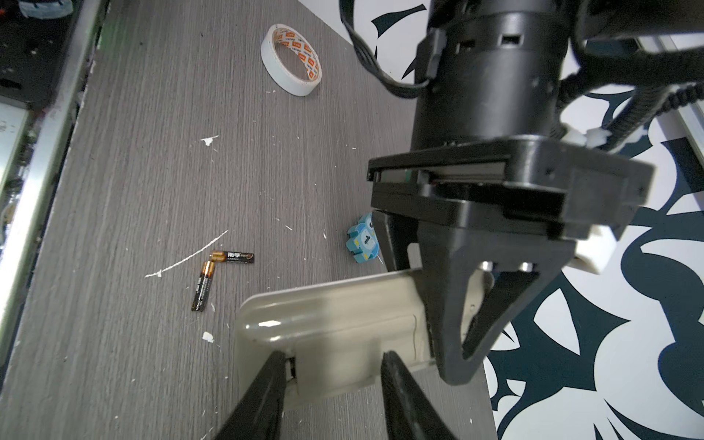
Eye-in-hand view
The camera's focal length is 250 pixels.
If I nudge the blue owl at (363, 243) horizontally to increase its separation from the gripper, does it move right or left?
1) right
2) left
1)

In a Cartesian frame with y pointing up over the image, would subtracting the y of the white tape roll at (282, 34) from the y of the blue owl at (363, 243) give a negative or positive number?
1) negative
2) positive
1)

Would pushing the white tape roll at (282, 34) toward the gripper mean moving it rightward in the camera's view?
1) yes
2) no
1)

